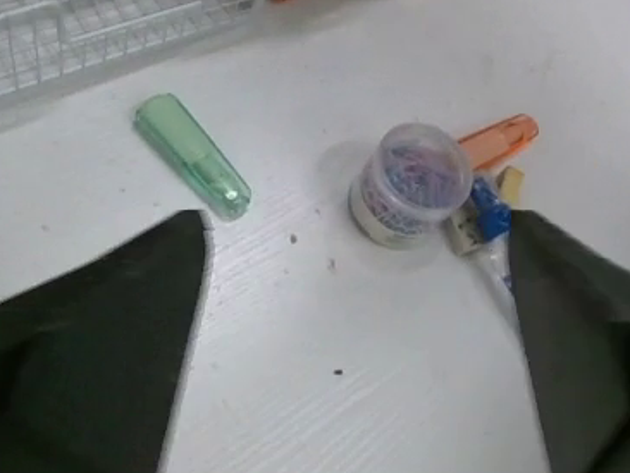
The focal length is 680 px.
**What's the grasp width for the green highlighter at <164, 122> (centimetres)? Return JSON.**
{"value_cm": 2.6}

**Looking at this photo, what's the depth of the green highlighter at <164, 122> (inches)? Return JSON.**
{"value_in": 15.2}

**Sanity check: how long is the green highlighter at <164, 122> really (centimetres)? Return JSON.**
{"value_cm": 8.6}

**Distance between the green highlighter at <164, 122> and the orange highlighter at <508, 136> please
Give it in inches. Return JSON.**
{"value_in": 9.1}

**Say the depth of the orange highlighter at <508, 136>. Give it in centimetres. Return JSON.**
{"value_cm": 47.2}

